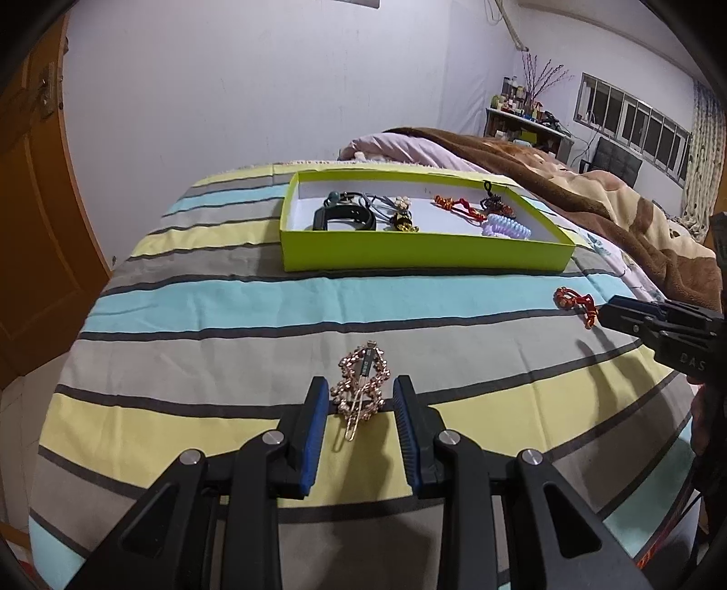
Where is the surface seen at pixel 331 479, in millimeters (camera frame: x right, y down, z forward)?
(-12, 72, 105)

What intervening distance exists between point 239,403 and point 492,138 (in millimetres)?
1241

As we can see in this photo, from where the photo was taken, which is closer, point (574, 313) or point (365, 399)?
point (365, 399)

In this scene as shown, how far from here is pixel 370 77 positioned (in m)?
1.081

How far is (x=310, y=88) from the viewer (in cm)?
97.1

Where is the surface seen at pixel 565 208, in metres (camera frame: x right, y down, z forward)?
(0.546, -0.275, 0.553)

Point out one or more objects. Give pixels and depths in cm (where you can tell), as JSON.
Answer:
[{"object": "lime-green box", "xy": [423, 254], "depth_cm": 20.3}, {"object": "cluttered shelf", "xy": [523, 114], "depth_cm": 166.3}, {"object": "striped bedsheet", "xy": [218, 345], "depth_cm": 15.1}, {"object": "black band", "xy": [346, 213]}, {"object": "rose-gold beaded hair clip", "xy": [364, 370], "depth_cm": 14.2}]

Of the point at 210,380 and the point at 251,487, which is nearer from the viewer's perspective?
the point at 251,487

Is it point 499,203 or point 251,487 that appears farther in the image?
point 499,203

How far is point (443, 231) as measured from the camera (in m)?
0.258

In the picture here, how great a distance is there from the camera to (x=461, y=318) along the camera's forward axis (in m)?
0.180

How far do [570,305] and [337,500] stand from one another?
0.236 m

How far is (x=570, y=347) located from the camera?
0.542ft

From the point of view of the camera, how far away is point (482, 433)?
0.401 feet

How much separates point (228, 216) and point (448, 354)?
0.850 feet

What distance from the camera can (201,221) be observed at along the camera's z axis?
0.260 meters

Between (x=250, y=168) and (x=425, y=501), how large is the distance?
19.25 inches

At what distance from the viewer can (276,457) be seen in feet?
0.234
